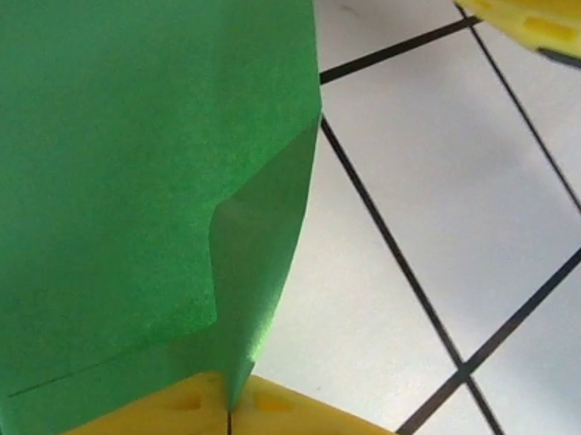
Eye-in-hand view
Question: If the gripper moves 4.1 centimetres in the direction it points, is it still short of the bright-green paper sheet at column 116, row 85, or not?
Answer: yes

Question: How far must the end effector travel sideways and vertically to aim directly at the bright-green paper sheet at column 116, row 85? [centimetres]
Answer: left: 2.6 centimetres, then up: 3.4 centimetres

